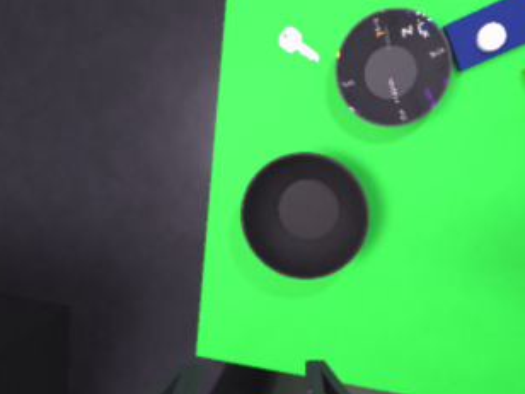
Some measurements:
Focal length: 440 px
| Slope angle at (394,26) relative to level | 46 deg |
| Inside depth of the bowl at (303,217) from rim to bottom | 4.5 centimetres |
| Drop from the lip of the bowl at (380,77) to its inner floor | 2.6 centimetres |
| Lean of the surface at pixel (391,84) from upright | 90 deg |
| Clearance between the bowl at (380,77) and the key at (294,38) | 3.2 centimetres |
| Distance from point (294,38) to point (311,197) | 15.4 centimetres |
